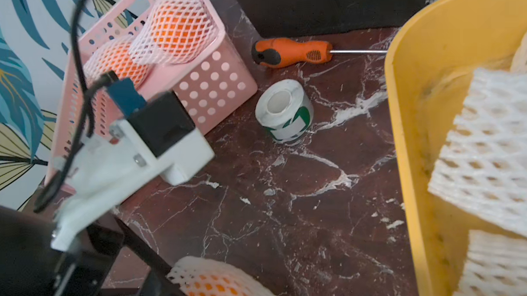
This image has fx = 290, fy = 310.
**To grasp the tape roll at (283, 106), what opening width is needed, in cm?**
Around 4.9 cm, I'd say.

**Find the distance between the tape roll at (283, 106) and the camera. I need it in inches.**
Maybe 11.5 in.

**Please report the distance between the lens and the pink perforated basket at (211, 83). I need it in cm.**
31.6 cm, roughly.

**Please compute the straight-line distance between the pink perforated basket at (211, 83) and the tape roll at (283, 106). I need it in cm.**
~8.7 cm

